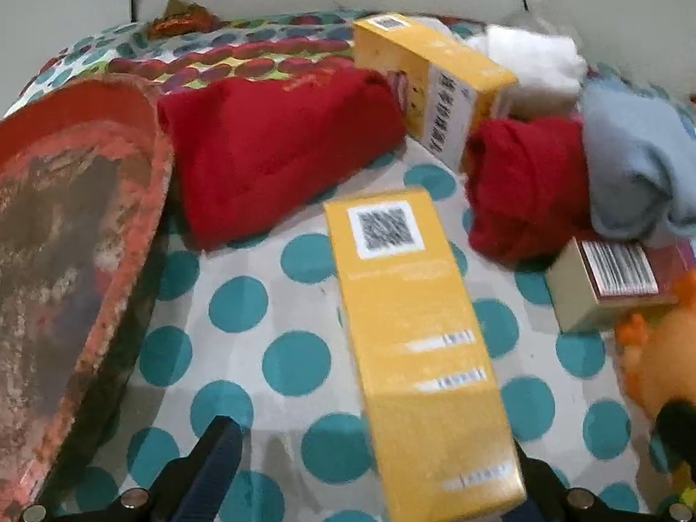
true distance the yellow box at pixel x=440, y=435 to the blue cloth at pixel x=649, y=192 = 9.8cm
depth at the blue cloth at pixel x=649, y=192 = 8.7cm
breadth of the yellow box at pixel x=440, y=435 = 2.9cm
the worn red round tray at pixel x=41, y=281 depth value = 15.0cm
